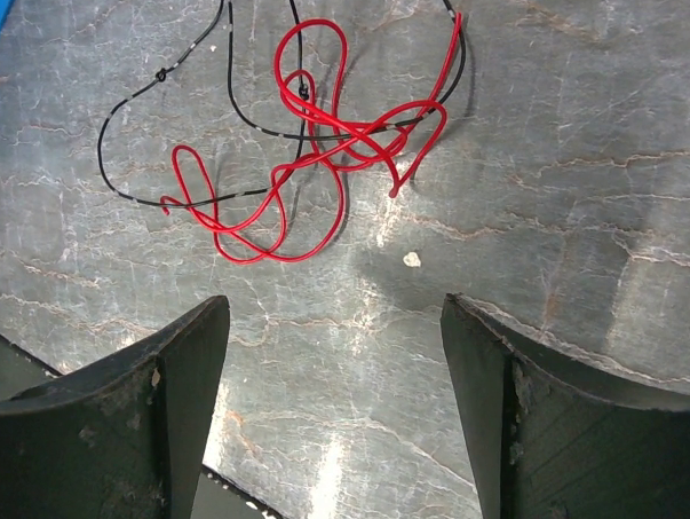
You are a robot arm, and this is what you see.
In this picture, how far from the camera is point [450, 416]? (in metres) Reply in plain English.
Along the camera's viewing axis, point [450, 416] is 0.182 m out.
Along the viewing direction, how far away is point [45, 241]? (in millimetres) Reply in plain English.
The estimated depth of point [45, 241] from the camera is 285 mm.
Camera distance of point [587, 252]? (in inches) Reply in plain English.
From the viewpoint of this photo, point [587, 252] is 6.0 in away.
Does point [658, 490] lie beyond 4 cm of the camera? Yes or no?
Yes.
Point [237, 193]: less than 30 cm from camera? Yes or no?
Yes.
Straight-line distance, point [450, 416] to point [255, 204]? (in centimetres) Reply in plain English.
In the real scene, point [450, 416] and point [255, 204] are separated by 12.6 cm, point to point.
